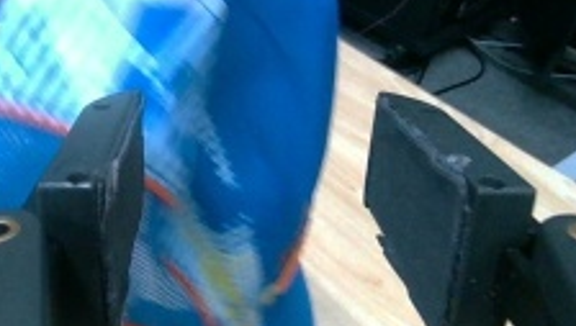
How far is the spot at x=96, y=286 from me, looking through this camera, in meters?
0.074 meters
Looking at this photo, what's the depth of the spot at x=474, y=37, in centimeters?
213.4 centimeters
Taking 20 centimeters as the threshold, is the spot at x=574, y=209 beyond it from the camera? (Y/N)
Y
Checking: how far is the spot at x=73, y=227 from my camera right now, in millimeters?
70 millimeters
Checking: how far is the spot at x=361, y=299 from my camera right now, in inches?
16.3 inches
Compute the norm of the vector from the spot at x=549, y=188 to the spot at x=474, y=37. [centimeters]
171.4 centimeters
